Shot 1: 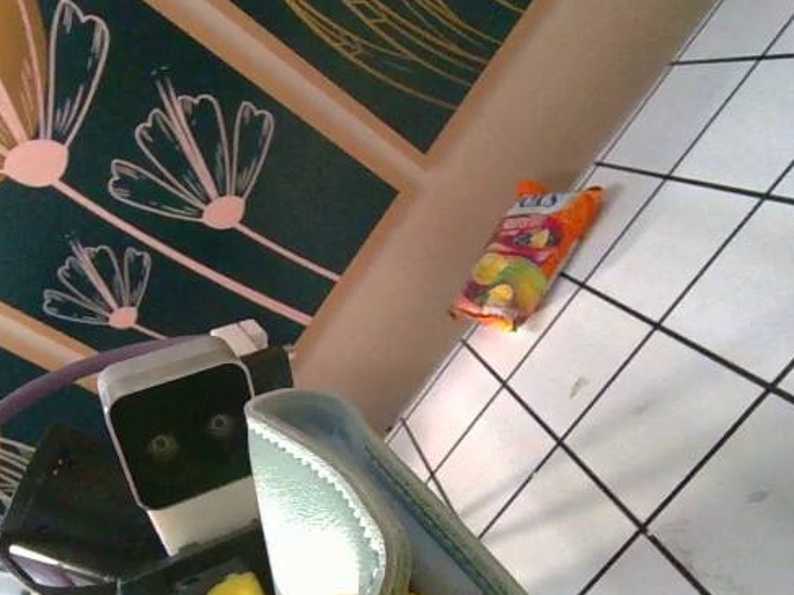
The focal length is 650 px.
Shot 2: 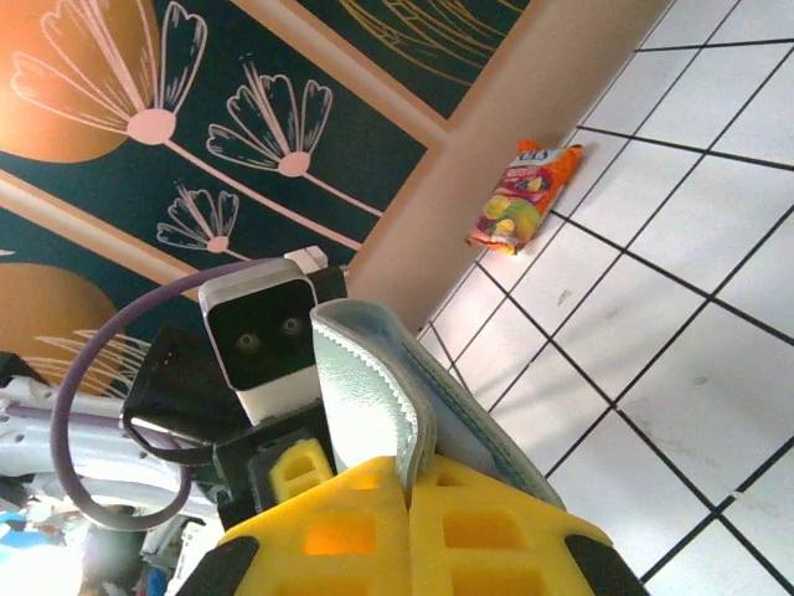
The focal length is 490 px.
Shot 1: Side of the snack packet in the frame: right.
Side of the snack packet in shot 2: right.
